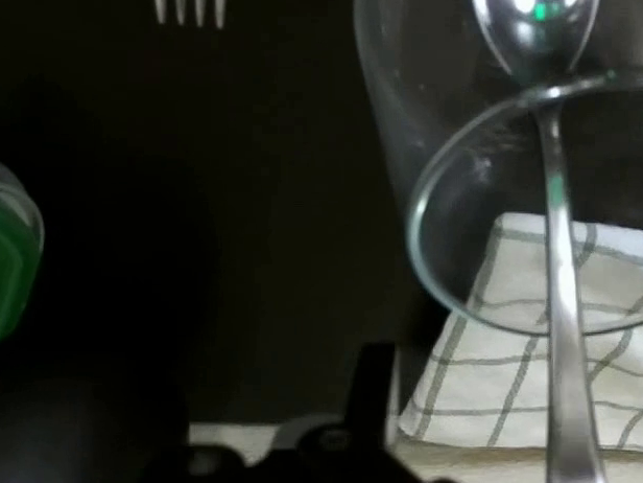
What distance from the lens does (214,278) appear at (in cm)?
33.0

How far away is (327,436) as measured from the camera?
118 millimetres

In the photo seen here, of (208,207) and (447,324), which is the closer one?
(208,207)

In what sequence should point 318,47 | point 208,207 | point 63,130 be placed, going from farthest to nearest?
point 208,207 → point 63,130 → point 318,47

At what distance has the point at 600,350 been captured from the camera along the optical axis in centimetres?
33.1

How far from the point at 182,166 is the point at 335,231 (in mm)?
62

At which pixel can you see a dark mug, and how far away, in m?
(21, 481), 0.292 m

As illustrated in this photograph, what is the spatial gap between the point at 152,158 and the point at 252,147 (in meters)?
0.035

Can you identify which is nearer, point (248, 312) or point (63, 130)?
point (63, 130)

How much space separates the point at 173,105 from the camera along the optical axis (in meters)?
0.260

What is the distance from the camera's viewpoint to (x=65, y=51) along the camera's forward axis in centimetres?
24.8

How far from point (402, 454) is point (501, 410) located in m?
0.086

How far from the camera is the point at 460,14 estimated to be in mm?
187

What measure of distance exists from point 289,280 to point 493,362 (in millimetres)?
96

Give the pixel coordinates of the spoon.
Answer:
(564, 272)

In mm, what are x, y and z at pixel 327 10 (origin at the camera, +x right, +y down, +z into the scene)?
(2, -67, 230)

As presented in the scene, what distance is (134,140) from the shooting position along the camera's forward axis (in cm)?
27.3

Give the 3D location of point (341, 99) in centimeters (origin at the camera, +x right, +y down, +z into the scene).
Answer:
(0.7, -4.6, 25.4)

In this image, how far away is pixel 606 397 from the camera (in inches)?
14.26
